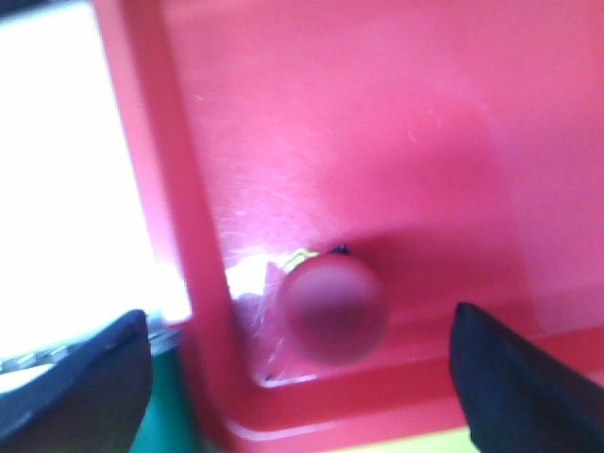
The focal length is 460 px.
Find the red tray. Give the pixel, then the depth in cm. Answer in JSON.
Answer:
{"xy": [377, 123], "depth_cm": 22.8}

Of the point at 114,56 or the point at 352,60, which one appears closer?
the point at 114,56

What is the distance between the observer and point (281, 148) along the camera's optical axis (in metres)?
0.23

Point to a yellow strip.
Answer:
(396, 444)

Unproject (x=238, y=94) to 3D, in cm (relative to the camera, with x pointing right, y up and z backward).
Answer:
(-3.0, 6.0, -23.2)

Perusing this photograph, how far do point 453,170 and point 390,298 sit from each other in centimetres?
6.9

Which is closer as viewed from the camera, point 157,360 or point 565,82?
point 157,360

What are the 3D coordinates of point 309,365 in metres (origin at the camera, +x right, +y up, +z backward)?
(0.005, -0.074, -0.229)

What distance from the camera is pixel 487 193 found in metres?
0.22

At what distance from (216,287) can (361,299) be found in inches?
3.58

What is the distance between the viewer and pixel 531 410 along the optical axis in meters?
0.08

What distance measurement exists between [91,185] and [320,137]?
0.12m

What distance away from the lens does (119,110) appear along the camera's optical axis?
0.21 m

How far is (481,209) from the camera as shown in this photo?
8.81 inches

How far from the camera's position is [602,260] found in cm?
22.0

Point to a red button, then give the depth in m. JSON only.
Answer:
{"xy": [333, 310], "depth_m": 0.155}

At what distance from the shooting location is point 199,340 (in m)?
0.20

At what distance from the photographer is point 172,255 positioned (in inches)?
8.05

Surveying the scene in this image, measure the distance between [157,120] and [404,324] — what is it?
15.0 cm

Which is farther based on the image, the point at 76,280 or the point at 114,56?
the point at 76,280
